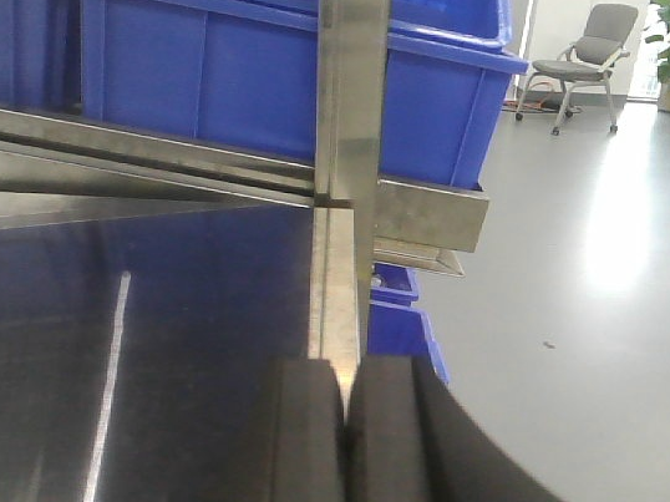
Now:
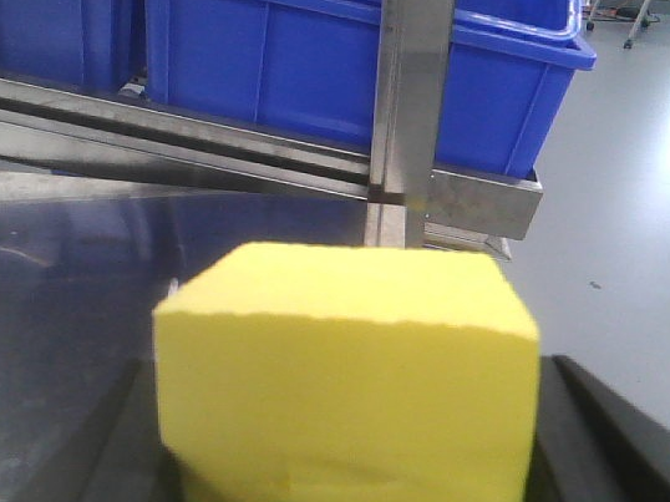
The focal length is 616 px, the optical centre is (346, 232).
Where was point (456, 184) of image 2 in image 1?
[403, 194]
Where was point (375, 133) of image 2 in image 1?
[318, 137]
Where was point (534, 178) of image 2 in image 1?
[480, 189]
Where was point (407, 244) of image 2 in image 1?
[357, 250]
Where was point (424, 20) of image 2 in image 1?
[361, 14]
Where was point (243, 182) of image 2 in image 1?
[182, 192]
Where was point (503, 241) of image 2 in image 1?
[455, 255]
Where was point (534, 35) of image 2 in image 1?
[469, 42]
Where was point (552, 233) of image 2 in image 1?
[502, 298]
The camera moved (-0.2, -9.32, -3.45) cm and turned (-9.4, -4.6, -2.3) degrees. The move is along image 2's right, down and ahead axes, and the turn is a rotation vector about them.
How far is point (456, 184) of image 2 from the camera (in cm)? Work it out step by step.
Match in image 1: (403, 194)
Lens distortion: small
With the camera's turn undone = (403, 194) rotated by (9.4, 4.6, 2.3) degrees = (459, 93)
Disparity in y = 93 - 184 = -91 px
Pixels from centre = 93 - 232 = -139 px
Depth = (focal length · move down - pixels from centre · move ahead) / disparity = (616 · (-9.32) - (-139) · (-3.45)) / (-91) = (-5741.12 - 479.55) / (-91) = -6220.67 / (-91) = 68.4 cm
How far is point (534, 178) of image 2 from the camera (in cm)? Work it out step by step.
Match in image 1: (480, 189)
Lens distortion: small
With the camera's turn undone = (480, 189) rotated by (9.4, 4.6, 2.3) degrees = (541, 90)
Disparity in y = 90 - 178 = -88 px
Pixels from centre = 90 - 232 = -142 px
Depth = (focal length · move down - pixels from centre · move ahead) / disparity = (616 · (-9.32) - (-142) · (-3.45)) / (-88) = (-5741.12 - 489.9) / (-88) = -6231.02 / (-88) = 70.8 cm
